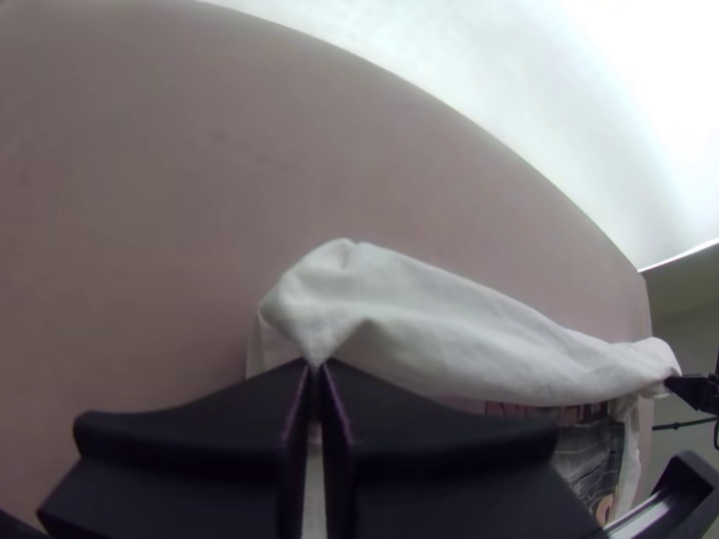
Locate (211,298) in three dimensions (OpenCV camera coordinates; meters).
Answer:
(-0.068, 0.014, 0.149)

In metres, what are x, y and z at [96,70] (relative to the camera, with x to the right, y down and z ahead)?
(-0.158, -0.128, 0.141)

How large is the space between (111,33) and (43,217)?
148mm

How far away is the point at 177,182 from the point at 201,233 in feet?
0.10

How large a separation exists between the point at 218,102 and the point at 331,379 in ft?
0.59

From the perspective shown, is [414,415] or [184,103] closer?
[414,415]

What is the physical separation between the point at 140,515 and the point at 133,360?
0.391 ft

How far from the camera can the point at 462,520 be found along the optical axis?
1.32 inches

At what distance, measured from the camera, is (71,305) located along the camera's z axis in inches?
4.42

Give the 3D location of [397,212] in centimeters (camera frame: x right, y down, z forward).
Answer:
(2.6, -3.8, 22.4)

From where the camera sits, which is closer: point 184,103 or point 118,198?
point 118,198

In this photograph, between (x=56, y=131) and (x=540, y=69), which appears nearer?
(x=56, y=131)

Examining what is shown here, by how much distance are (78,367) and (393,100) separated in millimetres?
284

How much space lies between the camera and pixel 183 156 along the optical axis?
6.27 inches

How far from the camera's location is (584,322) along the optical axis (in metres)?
0.34

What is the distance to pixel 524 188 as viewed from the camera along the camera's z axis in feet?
1.11

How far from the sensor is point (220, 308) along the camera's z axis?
149mm

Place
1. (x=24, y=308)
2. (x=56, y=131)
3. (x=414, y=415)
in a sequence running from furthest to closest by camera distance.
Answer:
1. (x=56, y=131)
2. (x=24, y=308)
3. (x=414, y=415)

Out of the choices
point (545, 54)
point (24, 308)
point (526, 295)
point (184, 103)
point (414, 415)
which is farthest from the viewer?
point (545, 54)

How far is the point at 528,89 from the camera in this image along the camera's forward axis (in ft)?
1.26

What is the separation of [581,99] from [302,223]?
461 millimetres

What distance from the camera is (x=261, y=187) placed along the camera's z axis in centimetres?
17.8

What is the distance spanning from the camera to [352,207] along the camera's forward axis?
0.21 meters
